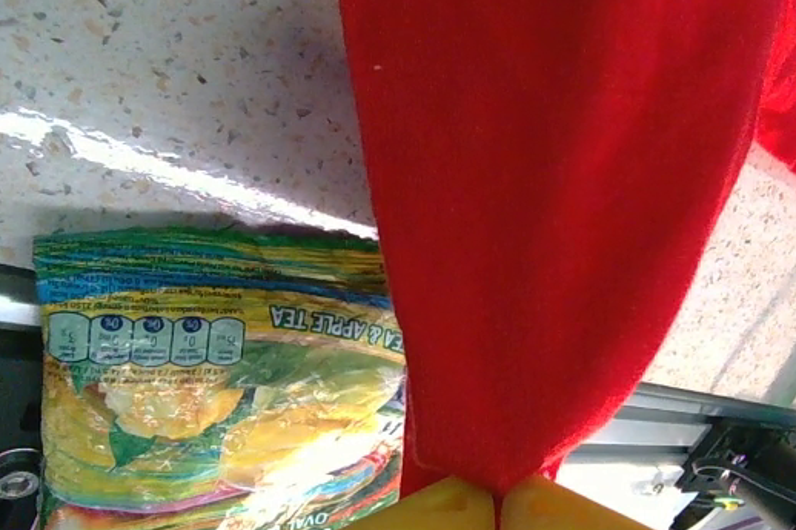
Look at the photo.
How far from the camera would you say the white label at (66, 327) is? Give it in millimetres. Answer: 131
